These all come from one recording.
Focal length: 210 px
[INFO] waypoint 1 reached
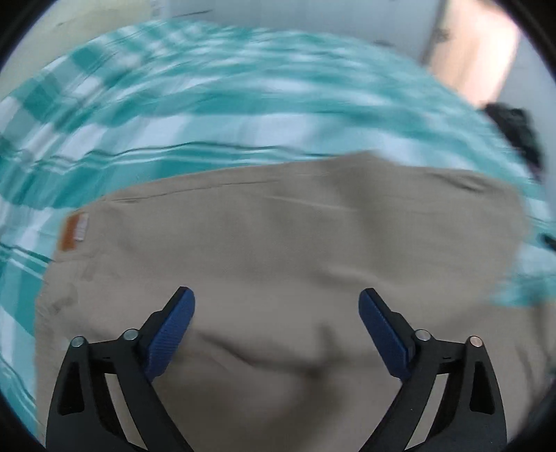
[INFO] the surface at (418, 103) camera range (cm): 41
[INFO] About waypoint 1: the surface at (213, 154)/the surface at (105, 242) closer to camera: surface at (105, 242)
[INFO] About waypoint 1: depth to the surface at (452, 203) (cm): 22
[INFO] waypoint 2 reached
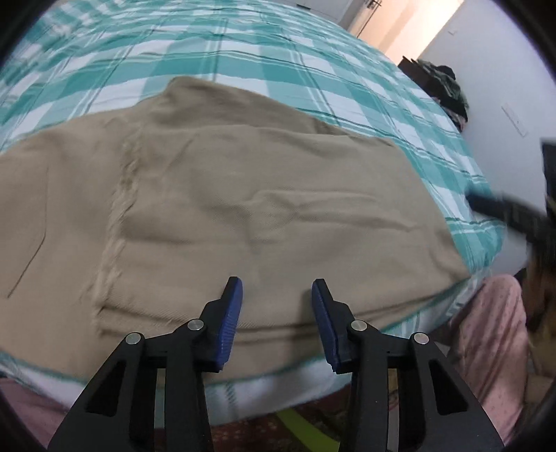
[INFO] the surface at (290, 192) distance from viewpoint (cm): 17
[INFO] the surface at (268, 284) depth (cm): 12
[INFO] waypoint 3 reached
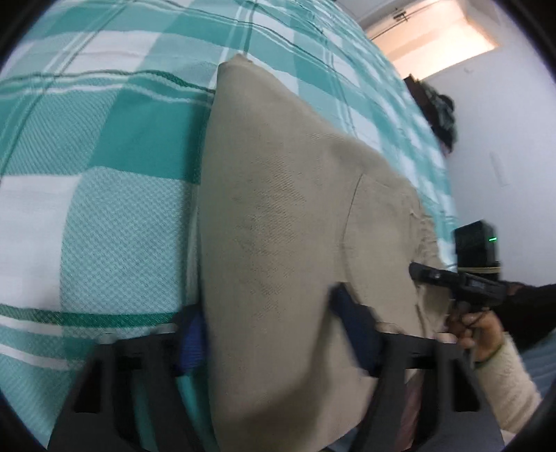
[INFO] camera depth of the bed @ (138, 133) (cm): 10
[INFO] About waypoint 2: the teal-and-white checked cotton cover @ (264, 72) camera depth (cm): 27
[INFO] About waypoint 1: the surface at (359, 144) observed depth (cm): 26
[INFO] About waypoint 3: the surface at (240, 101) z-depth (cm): 11
